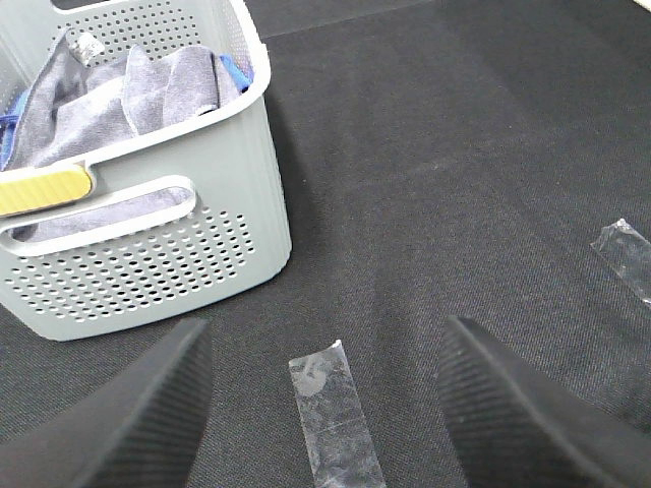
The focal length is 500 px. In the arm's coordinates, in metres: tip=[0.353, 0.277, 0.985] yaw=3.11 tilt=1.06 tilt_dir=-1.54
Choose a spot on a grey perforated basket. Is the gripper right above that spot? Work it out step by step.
Grey perforated basket: pixel (174, 264)
Where the gripper would land: below the image
Offset right in the image ≈ -0.128 m
Offset up in the image ≈ 0.165 m
Image right, in the arm's axes = (cos(yaw), sin(yaw)) = (cos(3.11), sin(3.11)) = (-1.000, 0.032)
Image up, in the arm's axes = (-sin(yaw), cos(yaw)) = (-0.032, -1.000)
Move = offset right × image right + offset up × image up = -0.128 × (-1.000, 0.032) + 0.165 × (-0.032, -1.000) = (0.123, -0.169) m
Target = tip + move = (0.353, 0.277) + (0.123, -0.169) = (0.476, 0.108) m
Length of the move = √(0.123² + (-0.169)²) = 0.209 m
Lined up (within 0.02 m)? 0.209 ≥ 0.02, so no
